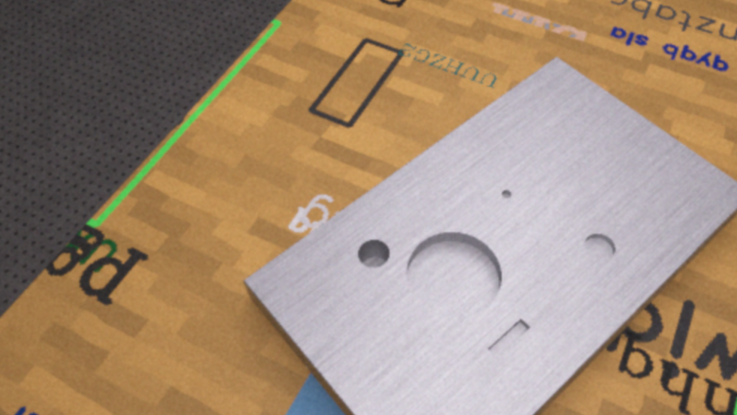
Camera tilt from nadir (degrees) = 33
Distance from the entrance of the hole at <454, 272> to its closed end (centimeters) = 1
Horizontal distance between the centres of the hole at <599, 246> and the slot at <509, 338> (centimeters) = 6
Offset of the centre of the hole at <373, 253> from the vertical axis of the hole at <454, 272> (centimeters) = 4
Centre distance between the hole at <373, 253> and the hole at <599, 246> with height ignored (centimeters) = 11
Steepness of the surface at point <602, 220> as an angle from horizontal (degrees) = 0
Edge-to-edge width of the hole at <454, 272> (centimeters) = 4
